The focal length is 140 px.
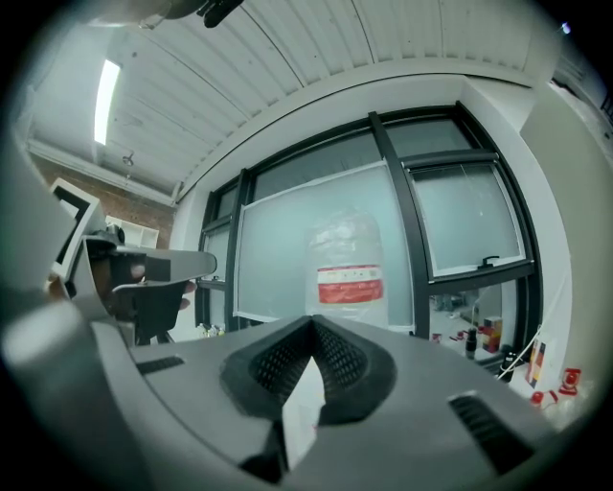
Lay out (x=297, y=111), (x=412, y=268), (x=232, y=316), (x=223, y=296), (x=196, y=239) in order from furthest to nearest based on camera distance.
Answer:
(x=196, y=239), (x=223, y=296), (x=232, y=316), (x=297, y=111), (x=412, y=268)

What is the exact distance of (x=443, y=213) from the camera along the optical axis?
0.715 meters

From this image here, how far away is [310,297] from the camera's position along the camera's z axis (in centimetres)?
41.6

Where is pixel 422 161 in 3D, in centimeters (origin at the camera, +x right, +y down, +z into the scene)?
(74.7, -55.3, 74.2)

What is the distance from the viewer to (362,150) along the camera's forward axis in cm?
110.3

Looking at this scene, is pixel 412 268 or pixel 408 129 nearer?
pixel 412 268

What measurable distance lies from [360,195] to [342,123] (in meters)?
0.823

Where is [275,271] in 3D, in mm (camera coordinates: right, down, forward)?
(-296, 229, 1188)

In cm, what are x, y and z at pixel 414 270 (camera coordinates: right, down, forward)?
(56.5, 14.3, 68.5)

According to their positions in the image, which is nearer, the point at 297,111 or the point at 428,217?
the point at 428,217

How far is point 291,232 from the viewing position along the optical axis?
1192 mm

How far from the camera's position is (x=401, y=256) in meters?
0.797

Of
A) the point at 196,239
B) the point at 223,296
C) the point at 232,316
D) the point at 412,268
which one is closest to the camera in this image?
the point at 412,268

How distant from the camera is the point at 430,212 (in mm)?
756

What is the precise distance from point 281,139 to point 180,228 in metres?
1.979

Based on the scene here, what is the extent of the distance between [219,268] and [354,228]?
67.67 inches

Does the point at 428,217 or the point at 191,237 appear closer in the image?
the point at 428,217

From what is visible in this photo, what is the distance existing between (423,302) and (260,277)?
4.046ft

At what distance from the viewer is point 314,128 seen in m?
1.200

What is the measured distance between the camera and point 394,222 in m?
0.852

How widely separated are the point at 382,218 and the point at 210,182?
2.360m

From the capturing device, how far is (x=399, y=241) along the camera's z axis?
0.817 m

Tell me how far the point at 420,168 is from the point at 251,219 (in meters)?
1.557
